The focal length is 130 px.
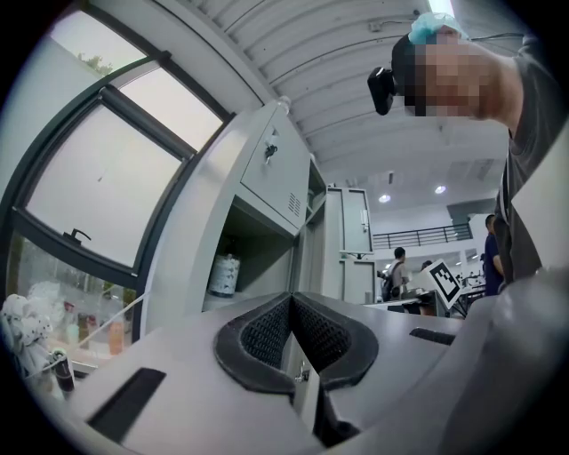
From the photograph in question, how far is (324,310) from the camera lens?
0.08m

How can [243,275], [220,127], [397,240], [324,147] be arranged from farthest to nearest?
[397,240] → [324,147] → [220,127] → [243,275]

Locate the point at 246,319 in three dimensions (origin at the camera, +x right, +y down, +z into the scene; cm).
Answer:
(-2.4, 5.2, 6.6)

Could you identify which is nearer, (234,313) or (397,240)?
(234,313)

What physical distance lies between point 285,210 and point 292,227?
2.31 inches

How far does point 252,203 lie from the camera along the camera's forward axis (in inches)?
11.23

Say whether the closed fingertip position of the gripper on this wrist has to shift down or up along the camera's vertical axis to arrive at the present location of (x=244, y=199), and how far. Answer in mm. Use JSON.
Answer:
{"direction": "up", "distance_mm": 110}

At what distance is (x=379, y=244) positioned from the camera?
17.668ft

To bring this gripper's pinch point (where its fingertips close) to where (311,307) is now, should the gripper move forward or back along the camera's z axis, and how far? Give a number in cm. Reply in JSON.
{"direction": "back", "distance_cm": 2.6}

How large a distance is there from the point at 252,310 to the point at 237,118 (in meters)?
1.24

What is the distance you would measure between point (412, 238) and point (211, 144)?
714.7cm

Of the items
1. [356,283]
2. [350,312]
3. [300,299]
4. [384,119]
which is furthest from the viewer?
[384,119]

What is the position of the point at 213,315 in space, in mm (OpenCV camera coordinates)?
(-45, 54, 67)

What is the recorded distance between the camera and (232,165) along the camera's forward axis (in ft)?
0.81

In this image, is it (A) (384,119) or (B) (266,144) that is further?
(A) (384,119)

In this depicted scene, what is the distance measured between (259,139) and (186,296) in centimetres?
38.0

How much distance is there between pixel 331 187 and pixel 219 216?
748 millimetres

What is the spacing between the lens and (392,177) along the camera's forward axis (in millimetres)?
3758

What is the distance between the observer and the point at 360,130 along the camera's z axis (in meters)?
1.29

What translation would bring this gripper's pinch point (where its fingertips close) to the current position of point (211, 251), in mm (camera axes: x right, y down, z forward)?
(-131, -15, 85)

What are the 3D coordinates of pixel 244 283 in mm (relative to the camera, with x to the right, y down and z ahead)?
(-170, 220, 491)

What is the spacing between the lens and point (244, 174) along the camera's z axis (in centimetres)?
27.0

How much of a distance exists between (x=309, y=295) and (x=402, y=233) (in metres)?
6.93

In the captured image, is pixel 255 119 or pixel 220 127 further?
pixel 220 127

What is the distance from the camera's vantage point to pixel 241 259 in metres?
0.55

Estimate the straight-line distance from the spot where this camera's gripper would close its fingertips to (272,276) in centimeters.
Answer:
35.7

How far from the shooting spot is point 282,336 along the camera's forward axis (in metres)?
0.09
